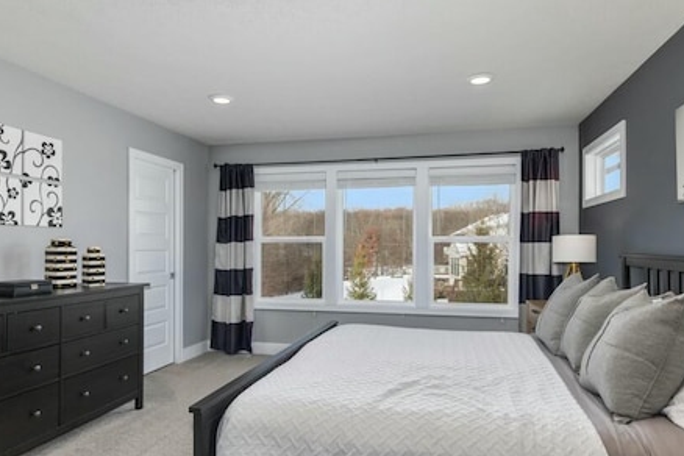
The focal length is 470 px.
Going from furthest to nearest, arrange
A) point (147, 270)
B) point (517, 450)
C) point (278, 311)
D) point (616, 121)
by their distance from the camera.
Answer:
point (278, 311) > point (147, 270) > point (616, 121) > point (517, 450)

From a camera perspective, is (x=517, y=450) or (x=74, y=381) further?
(x=74, y=381)

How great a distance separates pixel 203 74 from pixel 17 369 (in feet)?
7.09

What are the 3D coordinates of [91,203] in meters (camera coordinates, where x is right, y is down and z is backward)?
(-2.03, -0.19, -3.73)

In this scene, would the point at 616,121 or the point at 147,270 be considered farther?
the point at 147,270

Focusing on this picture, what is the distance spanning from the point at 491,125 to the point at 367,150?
1.28 m

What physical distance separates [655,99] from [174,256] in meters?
4.28

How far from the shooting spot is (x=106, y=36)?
8.79ft

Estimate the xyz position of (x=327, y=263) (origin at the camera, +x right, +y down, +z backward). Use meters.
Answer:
(-0.17, 0.40, -5.22)

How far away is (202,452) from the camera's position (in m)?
1.69

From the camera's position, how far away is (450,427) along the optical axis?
1.61 metres

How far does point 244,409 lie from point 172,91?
8.91ft

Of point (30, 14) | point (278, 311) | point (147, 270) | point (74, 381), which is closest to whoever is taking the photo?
point (30, 14)

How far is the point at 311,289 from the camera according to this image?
532 centimetres

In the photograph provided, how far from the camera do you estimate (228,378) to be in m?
4.26

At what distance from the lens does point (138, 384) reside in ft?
11.5

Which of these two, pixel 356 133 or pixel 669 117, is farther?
pixel 356 133

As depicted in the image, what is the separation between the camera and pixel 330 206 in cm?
522

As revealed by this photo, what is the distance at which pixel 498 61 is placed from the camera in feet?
10.2

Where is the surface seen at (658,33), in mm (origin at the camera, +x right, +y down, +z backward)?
(1773, -1089, -2717)

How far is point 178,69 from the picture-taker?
3175 mm

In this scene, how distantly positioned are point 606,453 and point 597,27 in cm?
222

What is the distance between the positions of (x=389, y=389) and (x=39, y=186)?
2839 millimetres
